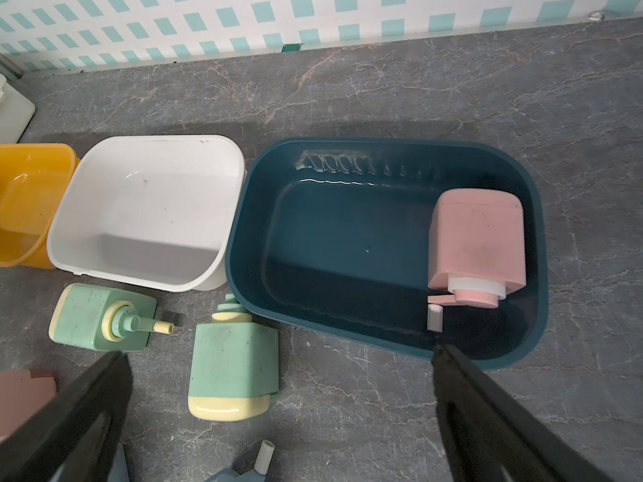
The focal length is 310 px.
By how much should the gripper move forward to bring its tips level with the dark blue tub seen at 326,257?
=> Around 0.21 m forward.
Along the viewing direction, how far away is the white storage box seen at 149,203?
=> About 0.44 m.
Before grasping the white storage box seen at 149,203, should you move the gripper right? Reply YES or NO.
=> NO
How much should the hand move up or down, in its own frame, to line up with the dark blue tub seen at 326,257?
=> Move the gripper 0.11 m down.
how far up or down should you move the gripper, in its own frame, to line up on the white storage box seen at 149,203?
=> Move the gripper 0.11 m down.
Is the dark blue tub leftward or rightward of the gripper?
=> Right, judging by the image.
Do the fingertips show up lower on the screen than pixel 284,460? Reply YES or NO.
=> NO.
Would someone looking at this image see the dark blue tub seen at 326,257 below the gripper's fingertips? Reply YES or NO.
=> NO.
